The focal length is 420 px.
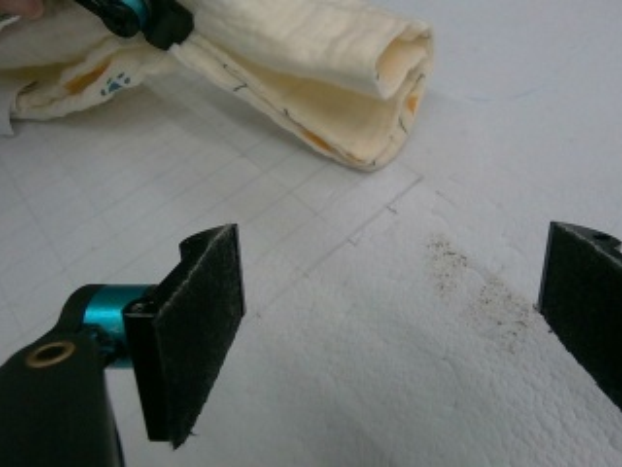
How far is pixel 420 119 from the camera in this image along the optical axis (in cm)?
21.4

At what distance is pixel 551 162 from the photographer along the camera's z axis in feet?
0.60

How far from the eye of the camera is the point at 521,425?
123 mm

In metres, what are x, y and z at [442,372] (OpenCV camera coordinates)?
(0.044, 0.046, 0.136)

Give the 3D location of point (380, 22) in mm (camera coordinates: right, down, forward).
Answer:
(29, -87, 171)

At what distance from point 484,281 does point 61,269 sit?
0.577ft

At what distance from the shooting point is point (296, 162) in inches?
8.20

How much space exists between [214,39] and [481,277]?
15.2 cm

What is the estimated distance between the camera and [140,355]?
6.8cm

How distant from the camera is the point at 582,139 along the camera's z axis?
7.44 inches

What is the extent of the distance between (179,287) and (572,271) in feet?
0.26

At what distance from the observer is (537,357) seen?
0.438 feet

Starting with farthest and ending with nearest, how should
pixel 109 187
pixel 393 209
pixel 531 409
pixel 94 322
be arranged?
pixel 109 187
pixel 393 209
pixel 531 409
pixel 94 322

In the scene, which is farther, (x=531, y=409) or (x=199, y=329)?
(x=531, y=409)

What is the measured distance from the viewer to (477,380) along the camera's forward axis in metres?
0.13

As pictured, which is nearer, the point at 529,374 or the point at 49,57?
the point at 529,374

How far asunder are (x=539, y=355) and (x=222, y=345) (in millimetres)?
105

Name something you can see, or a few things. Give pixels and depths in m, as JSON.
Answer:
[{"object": "cloth", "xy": [325, 59], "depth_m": 0.169}]
